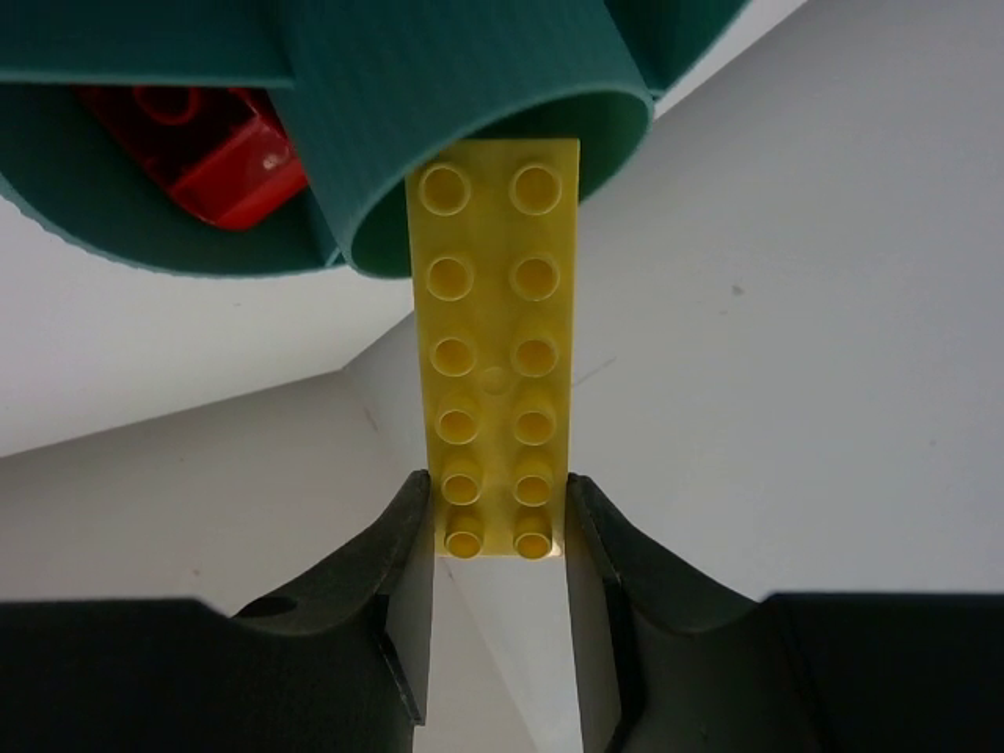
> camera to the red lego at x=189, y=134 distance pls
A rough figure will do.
14 cm
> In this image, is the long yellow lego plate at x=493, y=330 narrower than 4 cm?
Yep
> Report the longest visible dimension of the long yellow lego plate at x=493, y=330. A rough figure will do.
8 cm
